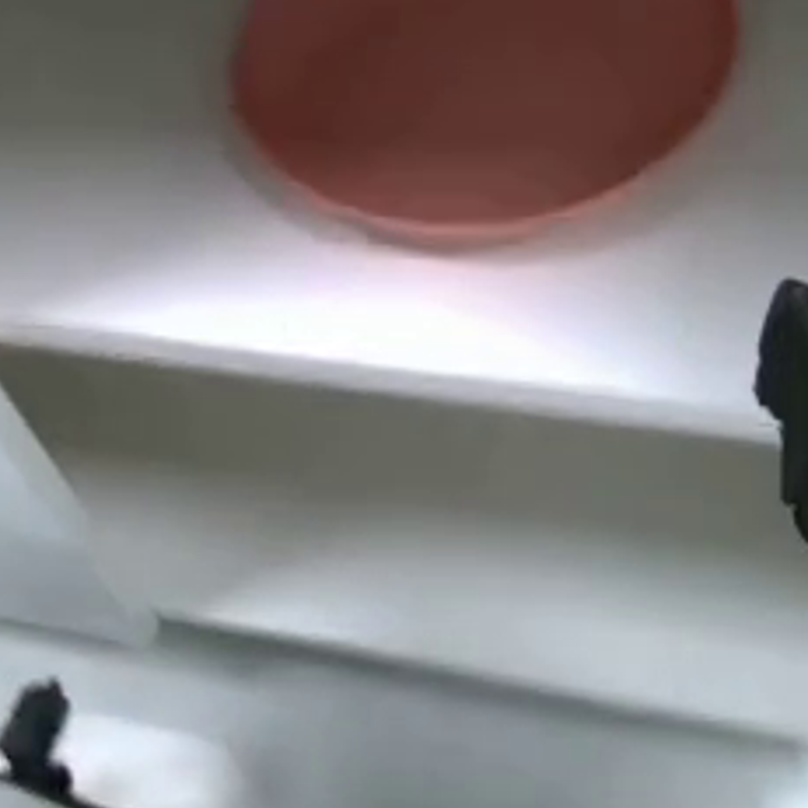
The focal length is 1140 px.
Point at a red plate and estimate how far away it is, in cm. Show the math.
Location: (484, 57)
Edge pixels: (234, 66), (737, 47)
Size in pixels = √((737 − 234)² + (66 − 47)²) = 503 px
Actual size ≈ 15.7 cm
Depth = focal length × actual size / size in pixels = 1140 × 15.7 / 503 = 35.6 cm
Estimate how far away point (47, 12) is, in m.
0.43
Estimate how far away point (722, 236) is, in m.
0.33
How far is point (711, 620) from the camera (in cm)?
54.3
